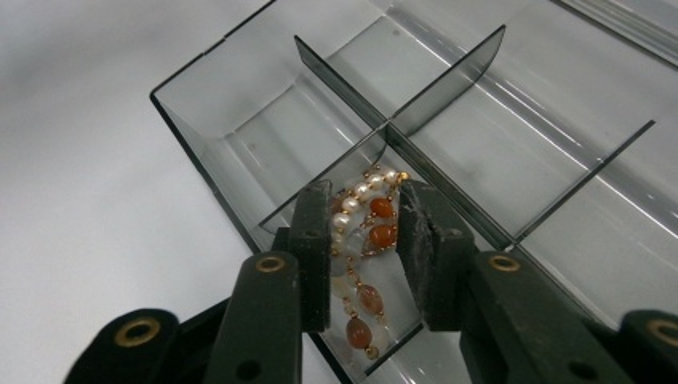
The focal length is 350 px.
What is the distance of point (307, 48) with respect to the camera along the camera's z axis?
14.7 cm

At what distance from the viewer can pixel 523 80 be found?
0.146m

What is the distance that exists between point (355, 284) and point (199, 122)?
9.8 cm

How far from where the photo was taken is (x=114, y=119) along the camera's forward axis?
18.9cm

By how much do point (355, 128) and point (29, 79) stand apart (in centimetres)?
21.3

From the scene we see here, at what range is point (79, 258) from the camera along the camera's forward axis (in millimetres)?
163

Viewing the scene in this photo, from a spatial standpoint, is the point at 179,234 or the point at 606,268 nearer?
the point at 606,268

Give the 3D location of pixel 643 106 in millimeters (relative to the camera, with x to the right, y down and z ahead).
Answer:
(118, -33, 133)

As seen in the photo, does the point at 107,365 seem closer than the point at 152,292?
Yes

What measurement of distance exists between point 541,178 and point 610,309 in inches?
1.93

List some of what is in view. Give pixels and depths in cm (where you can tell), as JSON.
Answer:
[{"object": "bead bracelet", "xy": [363, 240]}, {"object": "organizer box", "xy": [242, 130], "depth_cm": 16.7}]

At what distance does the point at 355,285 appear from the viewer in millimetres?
127

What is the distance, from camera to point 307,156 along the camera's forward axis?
0.154m

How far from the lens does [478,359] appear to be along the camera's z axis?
0.064 m

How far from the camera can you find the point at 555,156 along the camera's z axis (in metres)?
0.133

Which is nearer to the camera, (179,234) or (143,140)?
(179,234)

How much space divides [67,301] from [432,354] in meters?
0.160

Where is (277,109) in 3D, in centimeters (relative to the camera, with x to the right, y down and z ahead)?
(-2.9, -3.9, 16.6)
